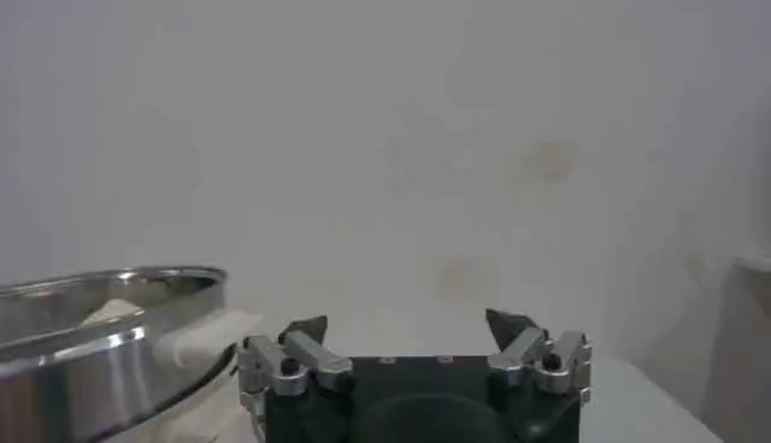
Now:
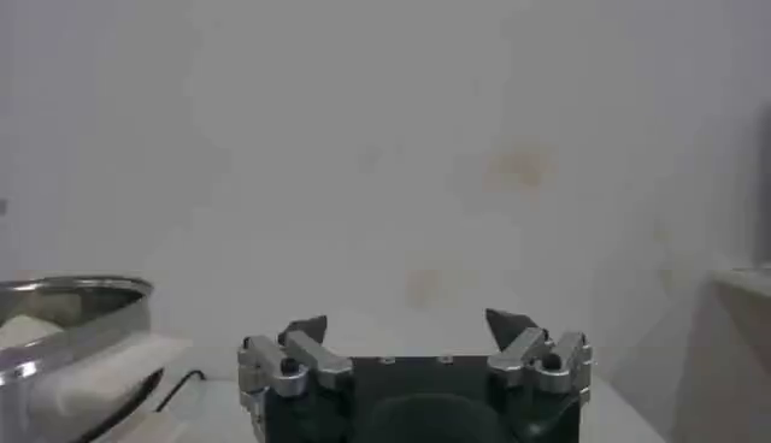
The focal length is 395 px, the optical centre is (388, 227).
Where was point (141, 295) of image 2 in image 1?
[215, 281]
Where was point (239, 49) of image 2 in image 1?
[284, 65]
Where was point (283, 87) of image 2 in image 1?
[325, 97]
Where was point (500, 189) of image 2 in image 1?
[527, 185]
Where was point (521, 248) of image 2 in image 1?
[548, 240]
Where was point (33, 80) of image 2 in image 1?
[108, 100]
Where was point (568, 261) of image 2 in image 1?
[594, 252]
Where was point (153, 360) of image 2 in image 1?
[240, 328]
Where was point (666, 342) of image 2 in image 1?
[694, 329]
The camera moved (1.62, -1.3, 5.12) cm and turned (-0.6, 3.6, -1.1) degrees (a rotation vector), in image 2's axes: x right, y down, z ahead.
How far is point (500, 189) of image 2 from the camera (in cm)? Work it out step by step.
Same point in image 1: (527, 185)
Lens distortion: small
Corrected for the turn = (527, 185) rotated by (0.6, -3.6, 1.1) degrees = (501, 184)
Shift in y = 184 - 189 = -5 px, too small to triangulate
Depth ≈ 59.3 cm
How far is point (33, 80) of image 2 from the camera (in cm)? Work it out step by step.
Same point in image 1: (108, 100)
Lens distortion: small
Corrected for the turn = (108, 100) rotated by (0.6, -3.6, 1.1) degrees = (71, 83)
Shift in x = 71 - 33 = 38 px
Pixels from centre = 71 - 388 = -317 px
Depth = (focal length × move right - pixels from centre × move ahead) / shift = (395 × 1.62 - (-317) × 5.12) / 38 = (639.9 - (-1623.04)) / 38 = 2262.94 / 38 = 59.6 cm
